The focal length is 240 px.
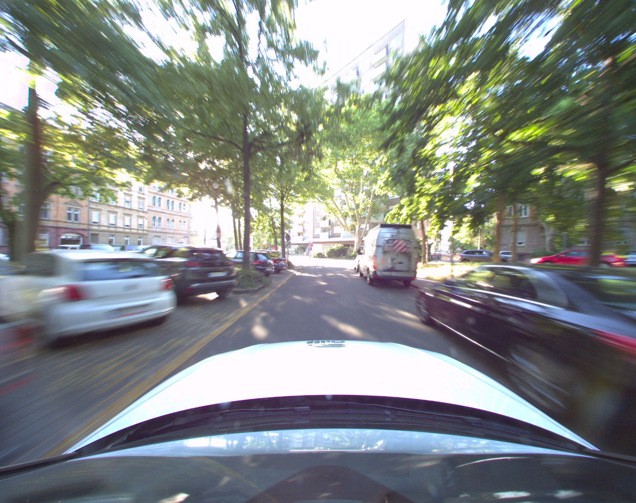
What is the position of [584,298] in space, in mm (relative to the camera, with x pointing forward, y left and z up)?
(2215, -2434, -444)

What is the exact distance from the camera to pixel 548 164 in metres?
4.42

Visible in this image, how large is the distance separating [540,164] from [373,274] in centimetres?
662

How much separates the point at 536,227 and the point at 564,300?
36.1 metres

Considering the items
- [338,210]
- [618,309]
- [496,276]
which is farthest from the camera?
[338,210]

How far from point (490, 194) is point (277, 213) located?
28069 mm

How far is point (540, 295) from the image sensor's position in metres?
2.53

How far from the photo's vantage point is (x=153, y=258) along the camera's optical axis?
15.2ft

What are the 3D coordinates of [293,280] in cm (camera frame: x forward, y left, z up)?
(1249, 155, -158)

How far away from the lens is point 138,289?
13.4 ft

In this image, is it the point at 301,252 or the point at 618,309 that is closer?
the point at 618,309

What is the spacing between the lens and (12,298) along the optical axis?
1434 mm

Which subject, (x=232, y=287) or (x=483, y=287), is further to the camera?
(x=232, y=287)

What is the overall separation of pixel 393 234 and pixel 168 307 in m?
8.40

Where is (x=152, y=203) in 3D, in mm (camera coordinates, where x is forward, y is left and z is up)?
(49646, 35445, 9649)

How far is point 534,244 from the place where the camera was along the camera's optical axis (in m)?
29.2

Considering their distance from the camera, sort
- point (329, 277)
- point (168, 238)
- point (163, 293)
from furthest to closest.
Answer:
point (168, 238) > point (329, 277) > point (163, 293)

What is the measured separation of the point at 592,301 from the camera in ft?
6.77

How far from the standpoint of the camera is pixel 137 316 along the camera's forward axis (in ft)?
13.2

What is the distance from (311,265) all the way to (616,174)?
67.1 ft

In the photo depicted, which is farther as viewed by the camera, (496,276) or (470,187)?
(470,187)

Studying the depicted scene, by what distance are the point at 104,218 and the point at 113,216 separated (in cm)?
154

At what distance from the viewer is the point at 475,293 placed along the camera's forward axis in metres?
3.50
